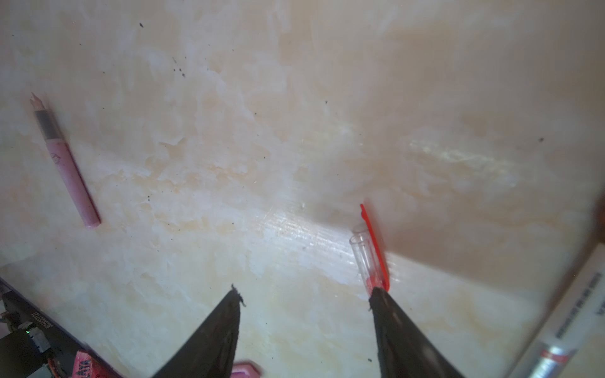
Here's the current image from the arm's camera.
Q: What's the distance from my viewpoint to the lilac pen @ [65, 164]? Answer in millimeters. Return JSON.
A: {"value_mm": 197}
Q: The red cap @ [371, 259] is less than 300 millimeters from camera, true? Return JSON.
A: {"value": true}
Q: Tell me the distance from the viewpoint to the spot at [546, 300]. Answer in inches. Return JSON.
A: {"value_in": 3.7}
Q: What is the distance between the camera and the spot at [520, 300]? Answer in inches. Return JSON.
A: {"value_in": 3.9}
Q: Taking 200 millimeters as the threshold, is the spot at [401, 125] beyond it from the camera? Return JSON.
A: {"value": false}
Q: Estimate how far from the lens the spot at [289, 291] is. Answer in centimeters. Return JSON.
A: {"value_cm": 14.6}
